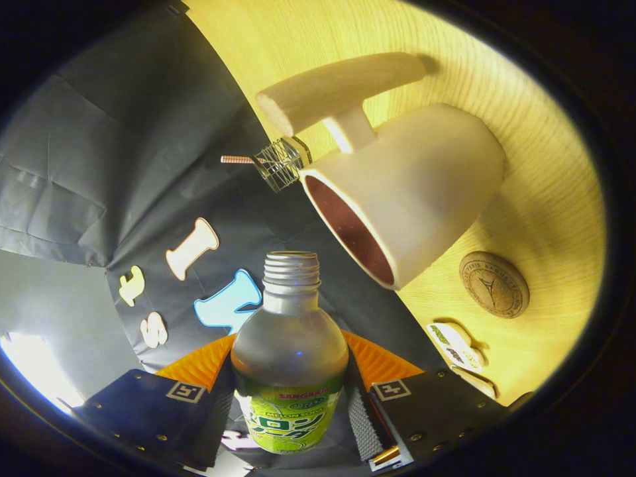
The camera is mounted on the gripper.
The depth at the booth wall at pixel (125, 165) is 573 millimetres.
The depth at the white cup at pixel (423, 185) is 70 millimetres.
The depth at the spot at pixel (173, 378) is 62 millimetres.
